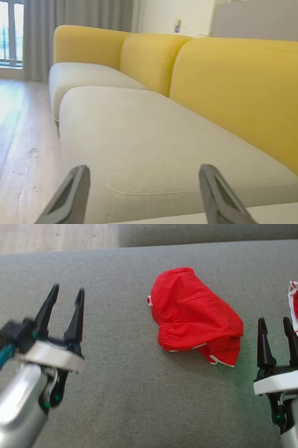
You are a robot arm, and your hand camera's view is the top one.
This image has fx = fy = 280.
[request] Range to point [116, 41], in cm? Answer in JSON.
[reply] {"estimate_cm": 268.8}
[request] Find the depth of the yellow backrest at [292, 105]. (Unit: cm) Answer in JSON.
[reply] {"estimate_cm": 85.1}
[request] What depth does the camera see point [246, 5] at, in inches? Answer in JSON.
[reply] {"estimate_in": 62.9}
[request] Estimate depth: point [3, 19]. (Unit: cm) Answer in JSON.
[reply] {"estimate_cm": 328.5}
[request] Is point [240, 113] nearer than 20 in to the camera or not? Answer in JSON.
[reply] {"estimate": false}
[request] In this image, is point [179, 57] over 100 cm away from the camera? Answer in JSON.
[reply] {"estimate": true}
